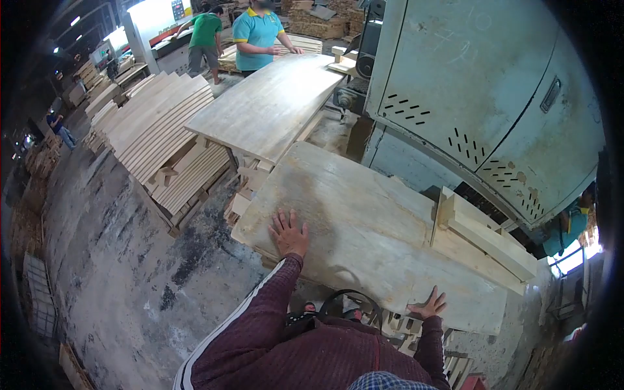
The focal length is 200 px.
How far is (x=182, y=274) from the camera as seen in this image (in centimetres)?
126.1

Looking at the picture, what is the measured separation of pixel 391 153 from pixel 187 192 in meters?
1.392

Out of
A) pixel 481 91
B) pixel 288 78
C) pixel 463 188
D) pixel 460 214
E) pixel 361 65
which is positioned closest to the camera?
pixel 481 91

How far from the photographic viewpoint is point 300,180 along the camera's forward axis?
2.392 feet

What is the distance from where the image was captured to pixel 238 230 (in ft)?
2.045

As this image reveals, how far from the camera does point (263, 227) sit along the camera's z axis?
63.4 centimetres

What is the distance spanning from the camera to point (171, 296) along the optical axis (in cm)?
116.2

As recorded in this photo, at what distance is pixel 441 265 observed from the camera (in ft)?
1.901

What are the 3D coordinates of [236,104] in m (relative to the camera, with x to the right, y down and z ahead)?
(-0.356, -0.480, 0.914)

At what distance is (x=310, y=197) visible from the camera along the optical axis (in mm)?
700

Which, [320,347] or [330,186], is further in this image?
[330,186]

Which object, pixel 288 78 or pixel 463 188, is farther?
pixel 288 78

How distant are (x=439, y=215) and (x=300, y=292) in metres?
1.015

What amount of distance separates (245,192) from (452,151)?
3.035ft

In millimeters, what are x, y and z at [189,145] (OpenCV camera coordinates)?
(-837, -368, 1231)

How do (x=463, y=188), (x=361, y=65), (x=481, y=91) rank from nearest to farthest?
1. (x=481, y=91)
2. (x=463, y=188)
3. (x=361, y=65)

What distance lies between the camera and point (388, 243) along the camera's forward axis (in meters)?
0.628

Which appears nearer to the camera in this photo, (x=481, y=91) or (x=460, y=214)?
(x=481, y=91)

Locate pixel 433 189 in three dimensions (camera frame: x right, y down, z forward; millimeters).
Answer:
(605, -34, 808)

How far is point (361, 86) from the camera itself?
1033mm

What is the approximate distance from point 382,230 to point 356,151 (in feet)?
3.092

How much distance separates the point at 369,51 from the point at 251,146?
0.729 m

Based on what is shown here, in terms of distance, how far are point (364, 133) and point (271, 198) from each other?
3.051 feet
